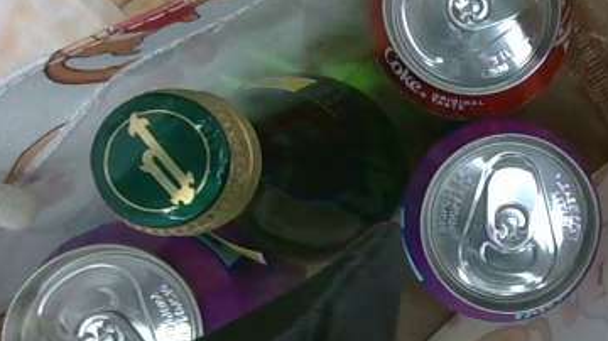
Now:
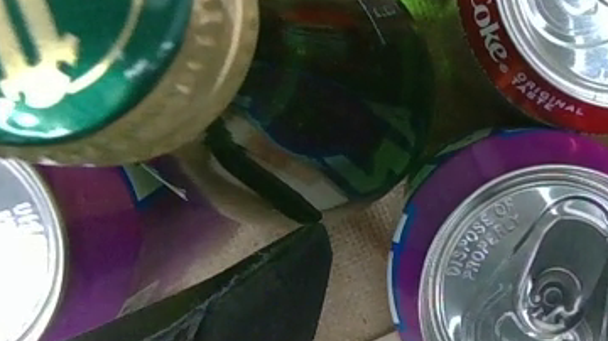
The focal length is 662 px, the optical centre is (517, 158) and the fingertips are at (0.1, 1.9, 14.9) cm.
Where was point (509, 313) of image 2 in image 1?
[486, 242]
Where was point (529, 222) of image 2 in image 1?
[477, 182]
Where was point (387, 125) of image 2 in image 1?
[367, 163]
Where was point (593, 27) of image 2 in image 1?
[467, 47]
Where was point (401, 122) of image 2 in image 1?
[375, 158]
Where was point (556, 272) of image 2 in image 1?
[507, 206]
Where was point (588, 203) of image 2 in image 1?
[511, 156]
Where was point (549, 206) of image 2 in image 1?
[486, 167]
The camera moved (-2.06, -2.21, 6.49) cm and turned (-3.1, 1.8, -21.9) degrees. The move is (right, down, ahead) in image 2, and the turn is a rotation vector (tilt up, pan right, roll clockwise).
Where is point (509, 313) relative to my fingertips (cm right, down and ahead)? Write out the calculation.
Match in image 1: (486, 242)
Lens distortion: small
Without the rotation = (486, 242) rotated by (3.1, -1.8, 21.9) degrees = (444, 185)
Parallax in y = 185 - 313 = -128 px
Pixels from centre = 185 - 158 = 27 px
Depth = (focal length * move down - pixels from centre * move ahead) / parallax = (662 * (-2.21) - 27 * 6.49) / (-128) = (-1463.02 - 175.23) / (-128) = -1638.25 / (-128) = 12.8 cm
Right of the camera = (x - centre x) * depth / focal length = (509 - 517) * 12.8 / 662 = -0.2 cm
Down from the camera = (y - centre y) * depth / focal length = (313 - 158) * 12.8 / 662 = 3.0 cm
From the fingertips = (right, down, depth) - fingertips = (-0.2, 3.0, 12.8) - (0.1, 1.9, 14.9) = (-0.3, 1.1, -2.1) cm
Between the fingers? yes
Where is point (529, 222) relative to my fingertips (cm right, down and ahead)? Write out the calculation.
Match in image 1: (477, 182)
Lens distortion: small
Without the rotation = (477, 182) rotated by (3.1, -1.8, 21.9) degrees = (457, 126)
Parallax in y = 126 - 222 = -96 px
Pixels from centre = 126 - 158 = -32 px
Depth = (focal length * move down - pixels from centre * move ahead) / parallax = (662 * (-2.21) - (-32) * 6.49) / (-96) = (-1463.02 - (-207.68)) / (-96) = -1255.34 / (-96) = 13.1 cm
Right of the camera = (x - centre x) * depth / focal length = (529 - 517) * 13.1 / 662 = 0.2 cm
Down from the camera = (y - centre y) * depth / focal length = (222 - 158) * 13.1 / 662 = 1.3 cm
From the fingertips = (right, down, depth) - fingertips = (0.2, 1.3, 13.1) - (0.1, 1.9, 14.9) = (0.1, -0.6, -1.8) cm
Between the fingers? no
